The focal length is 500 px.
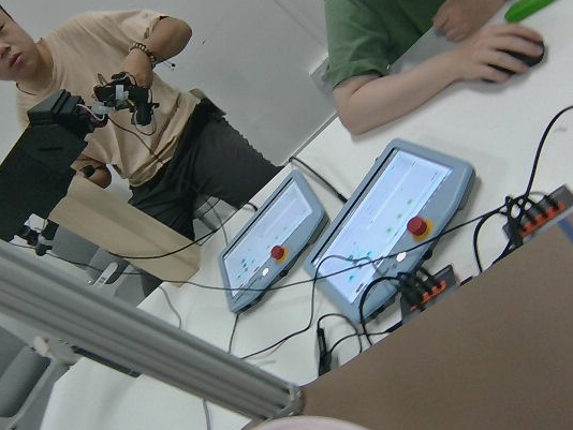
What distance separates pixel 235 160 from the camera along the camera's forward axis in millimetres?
1509

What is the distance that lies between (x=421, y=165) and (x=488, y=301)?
0.346m

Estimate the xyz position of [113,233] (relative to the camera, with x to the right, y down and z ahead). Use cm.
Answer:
(-43.4, 4.6, 122.6)

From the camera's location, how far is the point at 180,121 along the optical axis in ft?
5.120

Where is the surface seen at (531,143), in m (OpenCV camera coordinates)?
(0.354, -0.104, 0.729)

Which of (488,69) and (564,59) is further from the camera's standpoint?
(488,69)

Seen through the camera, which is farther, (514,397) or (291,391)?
(291,391)

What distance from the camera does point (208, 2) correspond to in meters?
2.128

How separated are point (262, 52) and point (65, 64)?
101.2 centimetres

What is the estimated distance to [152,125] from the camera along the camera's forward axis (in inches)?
60.93

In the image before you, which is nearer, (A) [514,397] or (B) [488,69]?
(A) [514,397]

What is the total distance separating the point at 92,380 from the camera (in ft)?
4.838

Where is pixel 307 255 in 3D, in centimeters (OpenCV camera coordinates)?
(4.1, 8.1, 98.5)

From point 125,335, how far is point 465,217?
507 mm

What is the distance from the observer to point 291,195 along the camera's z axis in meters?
1.103

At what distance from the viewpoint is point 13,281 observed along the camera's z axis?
1.499 feet

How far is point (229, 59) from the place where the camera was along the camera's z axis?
2.284m

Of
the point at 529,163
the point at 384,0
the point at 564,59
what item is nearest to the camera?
the point at 529,163

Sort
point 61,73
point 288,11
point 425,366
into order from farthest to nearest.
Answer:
1. point 288,11
2. point 61,73
3. point 425,366

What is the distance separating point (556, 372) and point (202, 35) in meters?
2.089

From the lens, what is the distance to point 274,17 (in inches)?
86.74

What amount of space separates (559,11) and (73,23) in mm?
1322

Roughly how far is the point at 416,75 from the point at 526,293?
54.1 centimetres
